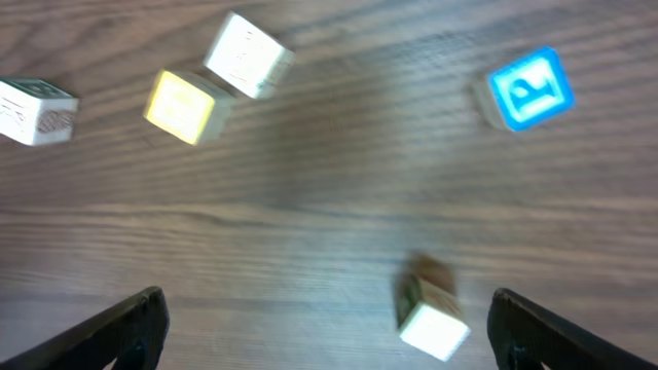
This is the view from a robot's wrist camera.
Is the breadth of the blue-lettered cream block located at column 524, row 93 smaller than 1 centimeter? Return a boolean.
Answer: false
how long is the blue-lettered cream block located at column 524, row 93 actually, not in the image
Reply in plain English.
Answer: I'd say 4.3 centimeters.
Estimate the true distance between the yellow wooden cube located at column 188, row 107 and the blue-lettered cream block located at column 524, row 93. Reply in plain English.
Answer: That's roughly 16.5 centimeters.
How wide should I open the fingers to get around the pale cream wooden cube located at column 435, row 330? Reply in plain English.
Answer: Best guess: 4.7 centimeters.
